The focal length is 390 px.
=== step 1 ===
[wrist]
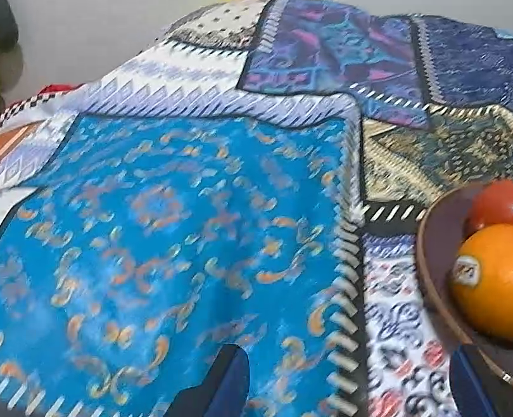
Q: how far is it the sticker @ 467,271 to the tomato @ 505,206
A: approx. 6.4 cm
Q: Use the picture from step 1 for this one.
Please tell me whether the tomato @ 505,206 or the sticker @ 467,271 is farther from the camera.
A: the tomato
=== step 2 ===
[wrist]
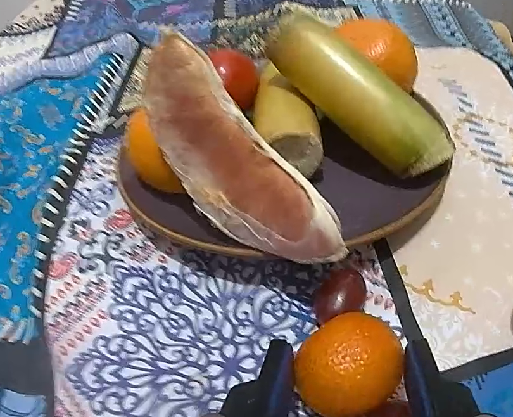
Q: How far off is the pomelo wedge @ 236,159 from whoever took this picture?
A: approx. 14.3 cm
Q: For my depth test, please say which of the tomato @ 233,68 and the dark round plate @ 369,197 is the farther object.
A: the tomato
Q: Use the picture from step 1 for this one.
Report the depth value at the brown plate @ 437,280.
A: approx. 18.2 cm
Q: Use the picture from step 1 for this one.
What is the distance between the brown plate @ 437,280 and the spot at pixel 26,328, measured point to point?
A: approx. 21.2 cm
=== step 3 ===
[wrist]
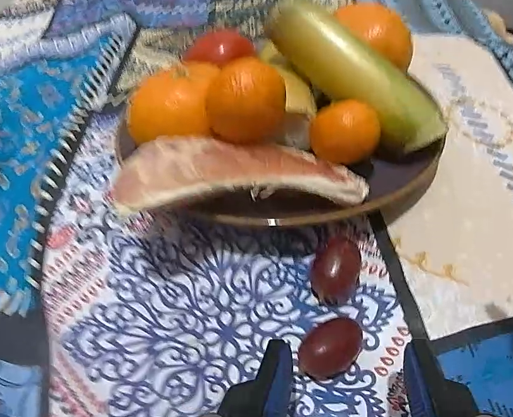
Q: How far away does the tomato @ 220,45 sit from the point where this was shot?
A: approx. 22.8 cm
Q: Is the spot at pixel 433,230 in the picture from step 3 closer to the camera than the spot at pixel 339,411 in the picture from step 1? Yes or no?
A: no
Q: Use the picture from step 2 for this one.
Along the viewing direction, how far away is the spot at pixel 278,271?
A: approx. 17.8 cm
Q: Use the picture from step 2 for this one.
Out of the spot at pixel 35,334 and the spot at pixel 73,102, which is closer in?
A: the spot at pixel 35,334
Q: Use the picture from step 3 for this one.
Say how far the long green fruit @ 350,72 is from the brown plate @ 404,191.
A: approx. 6.8 cm
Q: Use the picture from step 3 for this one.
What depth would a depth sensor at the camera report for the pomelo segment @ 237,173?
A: approx. 15.8 cm
